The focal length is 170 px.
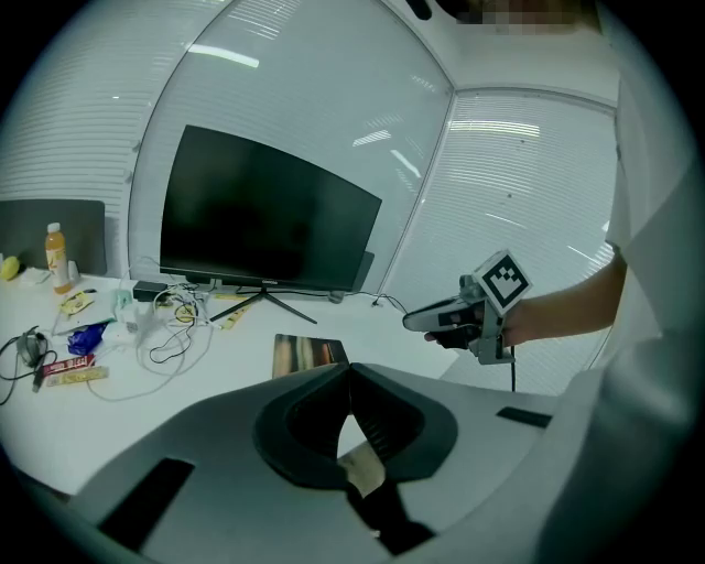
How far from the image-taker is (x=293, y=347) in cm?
41.7

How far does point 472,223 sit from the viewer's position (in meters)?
0.719

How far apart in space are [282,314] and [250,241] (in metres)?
0.258

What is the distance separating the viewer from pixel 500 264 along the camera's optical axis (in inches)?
6.86

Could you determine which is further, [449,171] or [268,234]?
[449,171]

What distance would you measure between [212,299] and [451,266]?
1051 mm

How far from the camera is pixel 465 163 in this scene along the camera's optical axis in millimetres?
719

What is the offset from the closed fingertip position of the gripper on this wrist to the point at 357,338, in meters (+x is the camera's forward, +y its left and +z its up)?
(0.454, -0.019, -0.142)

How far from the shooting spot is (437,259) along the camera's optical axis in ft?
2.817

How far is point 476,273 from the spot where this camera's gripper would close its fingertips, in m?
0.195

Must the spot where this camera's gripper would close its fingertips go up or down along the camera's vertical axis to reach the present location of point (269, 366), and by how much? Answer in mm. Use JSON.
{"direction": "down", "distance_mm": 137}

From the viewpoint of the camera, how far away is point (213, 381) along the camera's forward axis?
0.786 feet

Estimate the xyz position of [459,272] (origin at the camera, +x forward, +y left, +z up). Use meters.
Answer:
(0.766, -0.568, 0.053)

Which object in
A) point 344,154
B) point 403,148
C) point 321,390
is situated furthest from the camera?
point 403,148

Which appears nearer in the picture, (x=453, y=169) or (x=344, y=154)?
(x=344, y=154)

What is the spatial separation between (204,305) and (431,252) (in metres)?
1.047

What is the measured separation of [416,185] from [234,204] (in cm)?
96.0

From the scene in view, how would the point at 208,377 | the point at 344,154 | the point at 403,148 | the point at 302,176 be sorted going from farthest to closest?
the point at 403,148
the point at 344,154
the point at 302,176
the point at 208,377

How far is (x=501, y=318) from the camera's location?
0.170m

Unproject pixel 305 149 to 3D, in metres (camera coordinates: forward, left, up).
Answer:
(0.494, 0.158, 0.482)

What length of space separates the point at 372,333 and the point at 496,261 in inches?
20.34

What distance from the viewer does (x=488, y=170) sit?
2.059ft

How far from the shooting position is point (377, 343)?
1.904 ft

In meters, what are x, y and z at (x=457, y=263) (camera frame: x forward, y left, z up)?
(0.776, -0.563, 0.100)

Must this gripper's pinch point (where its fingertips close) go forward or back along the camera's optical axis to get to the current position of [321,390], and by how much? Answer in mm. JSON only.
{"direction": "back", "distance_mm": 37}

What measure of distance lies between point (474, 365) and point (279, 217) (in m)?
1.022

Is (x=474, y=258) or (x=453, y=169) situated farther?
(x=453, y=169)
